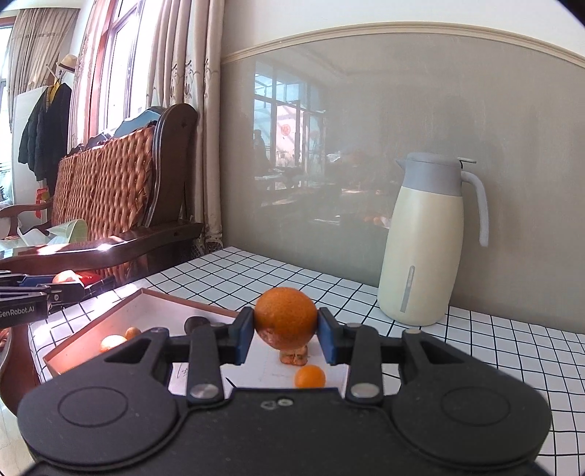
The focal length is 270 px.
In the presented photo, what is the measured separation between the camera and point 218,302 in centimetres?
46.4

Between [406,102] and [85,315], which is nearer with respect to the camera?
[85,315]

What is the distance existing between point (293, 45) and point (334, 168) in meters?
0.334

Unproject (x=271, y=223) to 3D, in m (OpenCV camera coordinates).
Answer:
(-0.038, -0.063, 0.693)

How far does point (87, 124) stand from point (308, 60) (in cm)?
178.3

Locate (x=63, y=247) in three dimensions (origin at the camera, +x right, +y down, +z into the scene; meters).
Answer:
(-0.474, -0.003, 0.438)

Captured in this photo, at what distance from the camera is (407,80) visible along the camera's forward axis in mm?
425

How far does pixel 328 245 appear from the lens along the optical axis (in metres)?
0.615

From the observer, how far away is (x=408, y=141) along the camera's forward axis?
1.516 ft

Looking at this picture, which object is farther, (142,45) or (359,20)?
(142,45)

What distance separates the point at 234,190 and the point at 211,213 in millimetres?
91

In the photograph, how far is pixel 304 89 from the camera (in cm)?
55.2

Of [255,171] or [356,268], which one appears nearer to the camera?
[356,268]

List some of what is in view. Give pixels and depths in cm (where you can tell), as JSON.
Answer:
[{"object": "dark fruit", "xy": [195, 322]}, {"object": "orange-brown fruit", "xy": [292, 358], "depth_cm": 31.6}]

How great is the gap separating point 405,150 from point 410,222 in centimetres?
18.4

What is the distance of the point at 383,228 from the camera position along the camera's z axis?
1.755 ft

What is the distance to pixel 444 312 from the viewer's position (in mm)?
404

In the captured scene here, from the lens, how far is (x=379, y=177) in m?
0.514
